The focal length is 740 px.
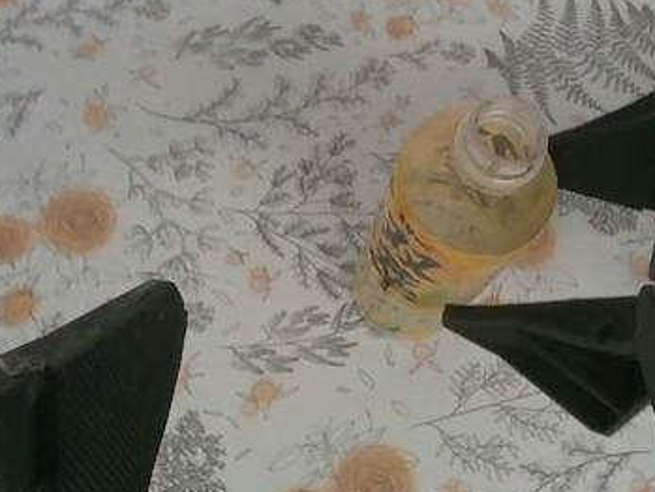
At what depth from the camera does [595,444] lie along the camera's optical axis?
0.411 meters

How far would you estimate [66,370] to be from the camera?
0.108 m

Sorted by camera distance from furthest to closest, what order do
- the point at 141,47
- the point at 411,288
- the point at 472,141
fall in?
1. the point at 141,47
2. the point at 411,288
3. the point at 472,141

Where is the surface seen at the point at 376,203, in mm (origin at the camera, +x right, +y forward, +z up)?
(30, 447, 26)

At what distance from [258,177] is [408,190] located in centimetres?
19.8

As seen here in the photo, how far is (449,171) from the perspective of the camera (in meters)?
0.252

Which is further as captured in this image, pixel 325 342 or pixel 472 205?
pixel 325 342

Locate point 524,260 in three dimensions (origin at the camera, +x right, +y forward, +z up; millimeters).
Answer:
(121, 441, -9)

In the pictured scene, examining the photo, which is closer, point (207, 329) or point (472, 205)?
point (472, 205)

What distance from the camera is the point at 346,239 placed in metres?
0.438

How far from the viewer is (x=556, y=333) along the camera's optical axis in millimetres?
258

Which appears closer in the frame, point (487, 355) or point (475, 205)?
point (475, 205)

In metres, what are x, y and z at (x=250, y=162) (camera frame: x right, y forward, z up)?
(-0.046, 0.449, 0.051)

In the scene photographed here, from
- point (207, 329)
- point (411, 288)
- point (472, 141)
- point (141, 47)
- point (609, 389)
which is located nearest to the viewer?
point (472, 141)

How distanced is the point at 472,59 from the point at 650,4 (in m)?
0.151

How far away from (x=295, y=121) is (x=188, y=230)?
0.094 m

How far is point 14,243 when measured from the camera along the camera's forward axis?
1.393 ft

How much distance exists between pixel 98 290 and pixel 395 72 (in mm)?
225

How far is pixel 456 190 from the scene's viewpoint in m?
0.252

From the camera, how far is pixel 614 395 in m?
0.268

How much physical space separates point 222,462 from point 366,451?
7.6 centimetres

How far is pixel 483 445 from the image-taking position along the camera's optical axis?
0.407 meters

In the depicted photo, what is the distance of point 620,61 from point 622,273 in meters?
0.156
